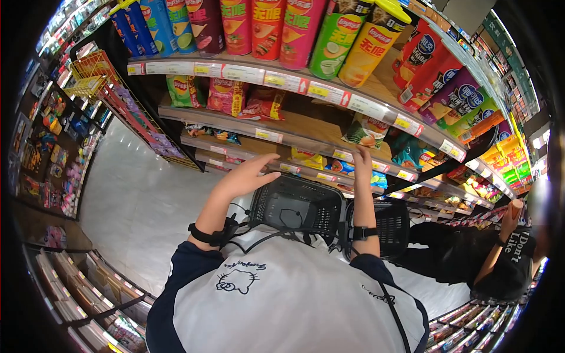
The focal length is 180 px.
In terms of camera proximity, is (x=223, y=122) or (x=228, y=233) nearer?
(x=228, y=233)

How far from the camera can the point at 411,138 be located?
1.766 feet

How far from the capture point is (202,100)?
0.58 metres

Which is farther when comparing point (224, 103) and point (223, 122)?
point (223, 122)

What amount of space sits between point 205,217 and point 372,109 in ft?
1.41

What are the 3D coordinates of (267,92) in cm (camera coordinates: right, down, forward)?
(-5.7, -24.4, 55.7)

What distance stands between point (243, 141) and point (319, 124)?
404 mm

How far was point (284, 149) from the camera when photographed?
2.871ft

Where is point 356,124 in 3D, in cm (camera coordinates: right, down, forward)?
(24.0, -14.6, 56.6)

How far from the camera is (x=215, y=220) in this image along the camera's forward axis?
1.047ft

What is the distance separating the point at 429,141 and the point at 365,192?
245mm

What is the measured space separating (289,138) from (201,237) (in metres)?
0.43

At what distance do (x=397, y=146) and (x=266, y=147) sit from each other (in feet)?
1.93

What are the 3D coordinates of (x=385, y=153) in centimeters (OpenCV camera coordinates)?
(39.2, -5.4, 63.2)

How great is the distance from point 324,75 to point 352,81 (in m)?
0.06

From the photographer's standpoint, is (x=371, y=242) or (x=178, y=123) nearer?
(x=371, y=242)

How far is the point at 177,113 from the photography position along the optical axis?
2.089 ft

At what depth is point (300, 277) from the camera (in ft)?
0.72

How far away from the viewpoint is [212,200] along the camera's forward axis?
1.051 ft

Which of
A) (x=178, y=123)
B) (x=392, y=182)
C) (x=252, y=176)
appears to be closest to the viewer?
(x=252, y=176)

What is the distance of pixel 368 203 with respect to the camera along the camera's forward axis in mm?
410

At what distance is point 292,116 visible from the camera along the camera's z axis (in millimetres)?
609

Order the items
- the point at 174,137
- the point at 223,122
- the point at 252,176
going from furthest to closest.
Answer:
the point at 174,137
the point at 223,122
the point at 252,176
